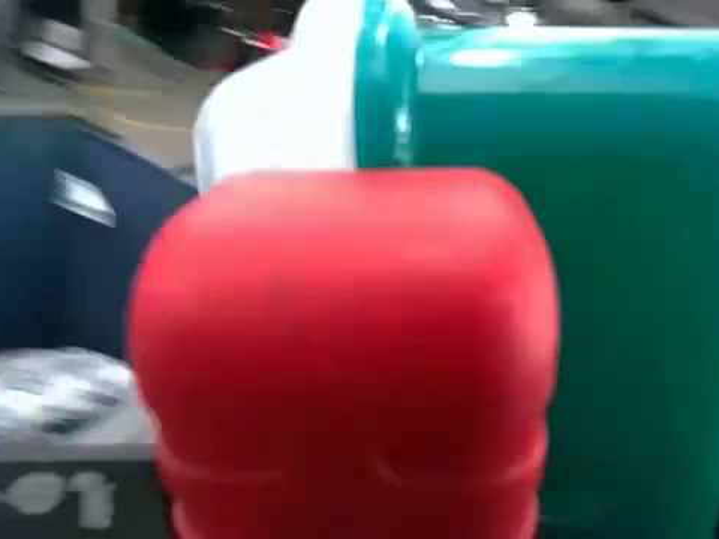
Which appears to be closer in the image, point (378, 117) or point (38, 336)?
point (378, 117)

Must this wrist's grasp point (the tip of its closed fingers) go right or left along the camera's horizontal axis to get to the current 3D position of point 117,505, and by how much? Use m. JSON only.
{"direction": "left", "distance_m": 0.039}

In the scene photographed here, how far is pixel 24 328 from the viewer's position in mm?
541

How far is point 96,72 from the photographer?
4.925 metres

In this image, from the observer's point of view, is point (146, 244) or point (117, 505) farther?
point (146, 244)

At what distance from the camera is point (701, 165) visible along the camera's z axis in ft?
0.175

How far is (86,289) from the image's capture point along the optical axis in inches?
21.06

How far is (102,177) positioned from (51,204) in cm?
6.2

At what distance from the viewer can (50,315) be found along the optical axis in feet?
1.830

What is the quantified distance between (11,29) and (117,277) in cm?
487.7

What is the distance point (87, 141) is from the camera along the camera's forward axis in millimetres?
500

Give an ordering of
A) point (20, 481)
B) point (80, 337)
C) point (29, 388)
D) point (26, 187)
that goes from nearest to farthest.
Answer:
point (20, 481) < point (29, 388) < point (26, 187) < point (80, 337)

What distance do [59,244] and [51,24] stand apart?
5.055m

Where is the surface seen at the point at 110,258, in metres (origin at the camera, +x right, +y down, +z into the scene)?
(-0.252, -0.011, 0.517)

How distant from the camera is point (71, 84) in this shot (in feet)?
15.355

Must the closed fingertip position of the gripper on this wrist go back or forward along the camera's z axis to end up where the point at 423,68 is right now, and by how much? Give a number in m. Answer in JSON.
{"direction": "back", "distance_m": 0.049}

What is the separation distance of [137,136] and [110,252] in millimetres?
4251

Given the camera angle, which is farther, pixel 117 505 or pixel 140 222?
pixel 140 222

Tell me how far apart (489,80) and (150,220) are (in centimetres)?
48.8

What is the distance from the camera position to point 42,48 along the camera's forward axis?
4.486 meters

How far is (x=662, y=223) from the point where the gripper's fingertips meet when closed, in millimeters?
60

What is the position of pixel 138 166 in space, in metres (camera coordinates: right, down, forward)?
(-0.212, -0.099, 0.489)

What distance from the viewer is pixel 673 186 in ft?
0.179

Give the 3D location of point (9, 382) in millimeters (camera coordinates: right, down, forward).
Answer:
(-297, 97, 439)

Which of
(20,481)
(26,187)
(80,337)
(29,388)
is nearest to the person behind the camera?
(20,481)

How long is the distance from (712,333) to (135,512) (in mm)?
68

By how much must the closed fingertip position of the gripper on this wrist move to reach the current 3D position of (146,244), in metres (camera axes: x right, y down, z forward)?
(-0.230, -0.045, 0.393)
